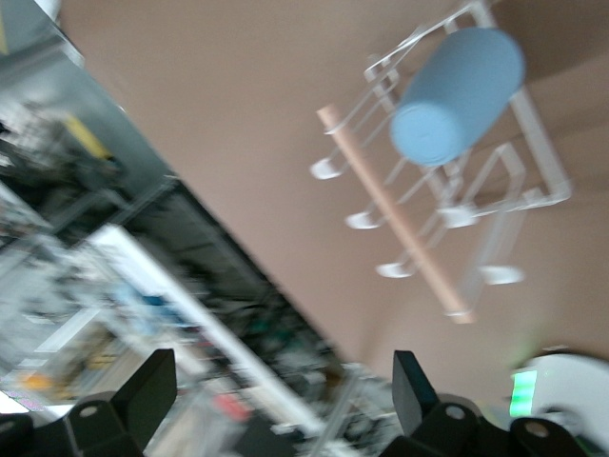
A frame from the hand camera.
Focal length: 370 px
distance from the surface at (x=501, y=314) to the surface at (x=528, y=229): 7.8in
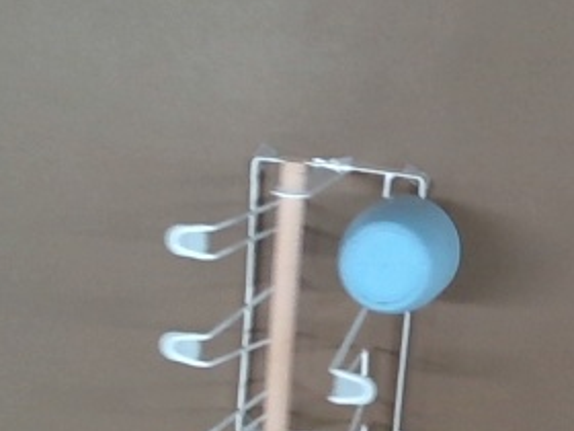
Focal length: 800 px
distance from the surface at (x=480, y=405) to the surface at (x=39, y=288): 14.7in
